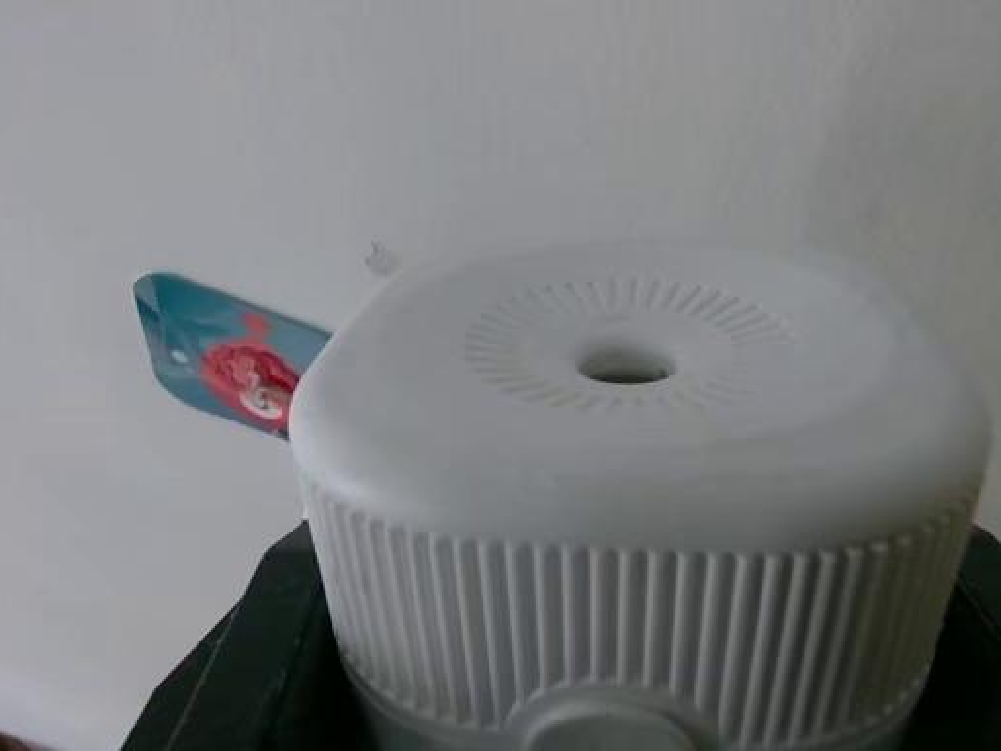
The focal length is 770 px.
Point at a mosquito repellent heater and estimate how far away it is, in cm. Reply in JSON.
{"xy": [634, 536], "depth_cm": 5.4}
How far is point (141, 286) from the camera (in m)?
0.245
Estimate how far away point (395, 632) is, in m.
0.060
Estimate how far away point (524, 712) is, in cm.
6.0
